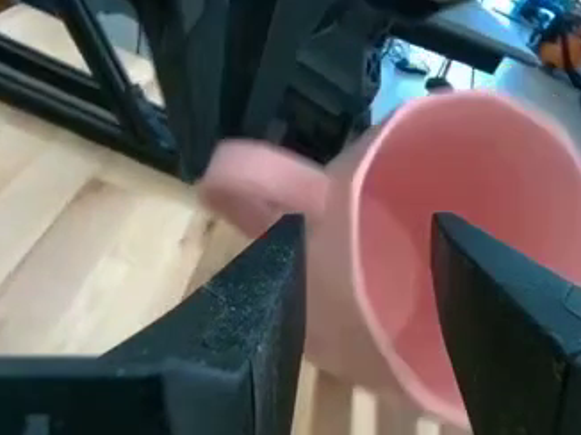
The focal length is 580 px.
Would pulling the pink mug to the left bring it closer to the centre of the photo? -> Yes
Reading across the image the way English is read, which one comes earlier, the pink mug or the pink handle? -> The pink handle
